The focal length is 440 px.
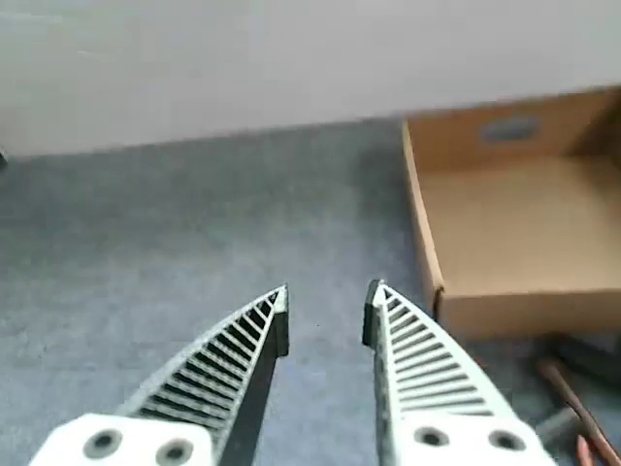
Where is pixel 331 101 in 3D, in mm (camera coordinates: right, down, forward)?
(33, -145, 510)

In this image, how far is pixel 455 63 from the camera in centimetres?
47.1

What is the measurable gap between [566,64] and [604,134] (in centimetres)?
12.1

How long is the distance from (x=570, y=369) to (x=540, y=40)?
332mm

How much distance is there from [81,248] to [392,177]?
1.010ft

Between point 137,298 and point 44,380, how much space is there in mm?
90

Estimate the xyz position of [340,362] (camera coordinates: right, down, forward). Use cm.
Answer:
(2.6, 9.6, 31.4)

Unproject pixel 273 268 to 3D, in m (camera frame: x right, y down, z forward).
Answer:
(-0.026, 0.035, 0.377)

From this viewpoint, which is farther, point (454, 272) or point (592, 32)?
point (592, 32)

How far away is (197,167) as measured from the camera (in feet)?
1.567

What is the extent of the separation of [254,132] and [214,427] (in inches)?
17.70

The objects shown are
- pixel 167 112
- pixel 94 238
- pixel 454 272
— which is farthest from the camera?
pixel 167 112

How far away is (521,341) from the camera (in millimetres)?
300

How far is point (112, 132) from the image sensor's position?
555 mm

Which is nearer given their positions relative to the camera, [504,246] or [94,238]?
[504,246]

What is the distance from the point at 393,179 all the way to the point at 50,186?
1.222ft

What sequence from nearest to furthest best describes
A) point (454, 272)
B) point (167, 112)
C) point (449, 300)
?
point (449, 300) → point (454, 272) → point (167, 112)

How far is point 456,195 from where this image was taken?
39.5cm

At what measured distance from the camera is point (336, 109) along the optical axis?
1.700ft

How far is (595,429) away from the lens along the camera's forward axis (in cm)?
25.0

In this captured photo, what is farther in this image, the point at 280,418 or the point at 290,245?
the point at 290,245

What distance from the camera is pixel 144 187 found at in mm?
469

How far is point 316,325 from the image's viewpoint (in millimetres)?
335
